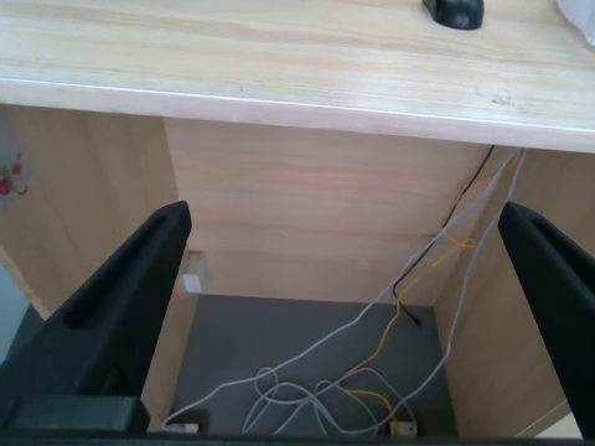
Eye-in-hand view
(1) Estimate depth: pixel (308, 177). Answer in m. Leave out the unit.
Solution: 0.921
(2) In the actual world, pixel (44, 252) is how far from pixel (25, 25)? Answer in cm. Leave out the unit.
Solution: 27.4
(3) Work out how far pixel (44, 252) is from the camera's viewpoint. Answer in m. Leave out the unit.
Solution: 0.512
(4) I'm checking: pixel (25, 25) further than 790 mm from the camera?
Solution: no
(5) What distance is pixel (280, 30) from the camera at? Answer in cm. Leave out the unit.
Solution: 35.8
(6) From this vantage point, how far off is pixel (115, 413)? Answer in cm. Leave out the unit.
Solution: 6.7
